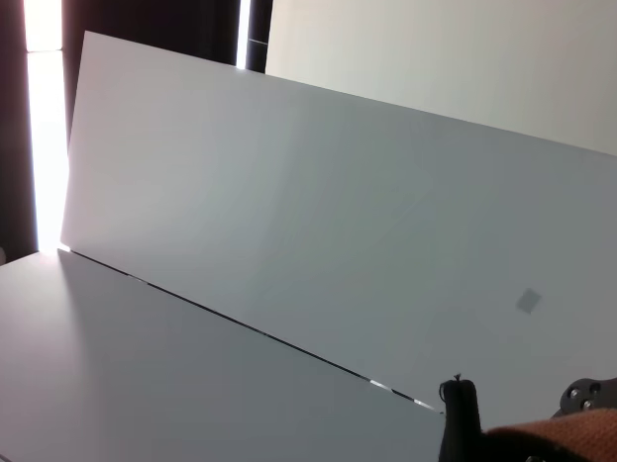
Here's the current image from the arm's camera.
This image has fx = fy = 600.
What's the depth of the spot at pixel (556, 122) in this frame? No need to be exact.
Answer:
Approximately 1.6 m
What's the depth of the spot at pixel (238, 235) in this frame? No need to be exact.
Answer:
Approximately 0.9 m
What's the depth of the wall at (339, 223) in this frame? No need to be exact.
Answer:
Approximately 0.8 m
